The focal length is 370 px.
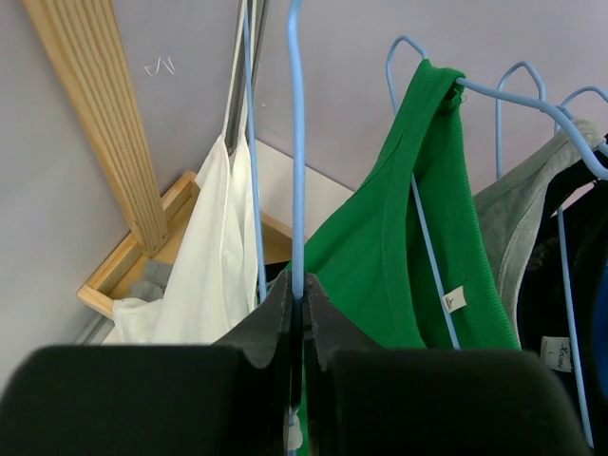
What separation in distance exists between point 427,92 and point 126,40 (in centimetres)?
25.1

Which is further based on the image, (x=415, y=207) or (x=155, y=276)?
(x=155, y=276)

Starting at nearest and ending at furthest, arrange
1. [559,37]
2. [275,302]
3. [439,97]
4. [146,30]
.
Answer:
1. [275,302]
2. [439,97]
3. [146,30]
4. [559,37]

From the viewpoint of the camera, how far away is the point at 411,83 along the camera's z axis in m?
0.256

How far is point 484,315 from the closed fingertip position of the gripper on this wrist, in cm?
11.8

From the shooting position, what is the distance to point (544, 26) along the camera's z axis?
37.7cm

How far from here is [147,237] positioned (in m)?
0.488

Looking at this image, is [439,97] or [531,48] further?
[531,48]

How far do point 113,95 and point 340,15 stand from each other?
1.015 feet

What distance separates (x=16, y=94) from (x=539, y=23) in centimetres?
46.8

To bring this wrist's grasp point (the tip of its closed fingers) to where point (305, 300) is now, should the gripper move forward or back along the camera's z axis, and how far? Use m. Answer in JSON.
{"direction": "back", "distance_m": 0.042}

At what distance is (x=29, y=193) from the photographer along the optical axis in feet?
0.980

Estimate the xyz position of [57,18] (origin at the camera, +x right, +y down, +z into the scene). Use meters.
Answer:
(-0.137, -0.118, 0.203)

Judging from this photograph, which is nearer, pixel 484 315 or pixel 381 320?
pixel 484 315

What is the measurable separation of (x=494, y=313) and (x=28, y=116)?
0.329m

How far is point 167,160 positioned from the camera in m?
0.506

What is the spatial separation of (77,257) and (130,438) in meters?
0.463

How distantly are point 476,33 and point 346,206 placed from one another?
0.881ft

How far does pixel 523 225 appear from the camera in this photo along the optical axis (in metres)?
0.230

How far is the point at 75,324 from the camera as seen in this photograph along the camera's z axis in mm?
496

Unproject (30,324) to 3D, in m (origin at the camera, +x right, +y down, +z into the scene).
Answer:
(-0.300, 0.102, 0.399)

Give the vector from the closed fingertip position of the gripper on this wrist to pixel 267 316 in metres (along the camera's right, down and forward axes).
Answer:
(-0.008, 0.002, -0.055)

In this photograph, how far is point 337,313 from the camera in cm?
9.7

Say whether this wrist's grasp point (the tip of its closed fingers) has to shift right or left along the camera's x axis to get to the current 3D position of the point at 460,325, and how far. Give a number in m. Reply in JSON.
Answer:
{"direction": "right", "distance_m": 0.096}

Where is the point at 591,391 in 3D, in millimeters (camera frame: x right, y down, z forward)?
(173, 97, 221)

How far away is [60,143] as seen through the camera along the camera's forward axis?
301 millimetres

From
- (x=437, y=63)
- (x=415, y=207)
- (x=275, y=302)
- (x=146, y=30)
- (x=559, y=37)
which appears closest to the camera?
(x=275, y=302)
